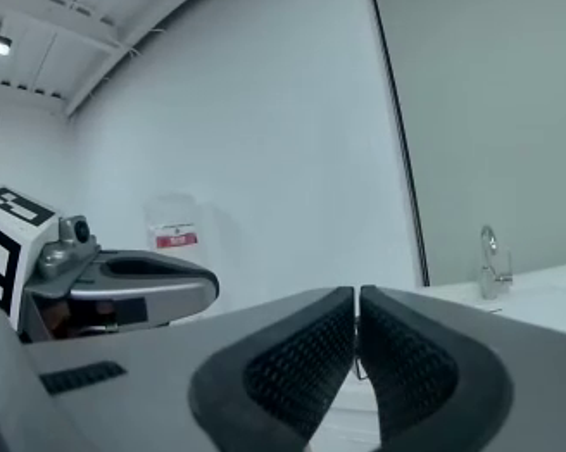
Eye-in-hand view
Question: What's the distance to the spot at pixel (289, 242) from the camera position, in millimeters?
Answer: 1177 mm

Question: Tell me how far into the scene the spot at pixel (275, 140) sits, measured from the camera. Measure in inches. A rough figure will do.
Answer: 46 in

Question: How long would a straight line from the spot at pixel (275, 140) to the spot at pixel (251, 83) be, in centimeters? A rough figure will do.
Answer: 35 cm

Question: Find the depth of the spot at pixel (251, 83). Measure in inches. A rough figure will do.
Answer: 48 in

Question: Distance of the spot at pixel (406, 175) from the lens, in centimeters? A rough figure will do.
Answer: 93 cm

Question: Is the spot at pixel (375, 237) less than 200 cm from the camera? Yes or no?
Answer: yes

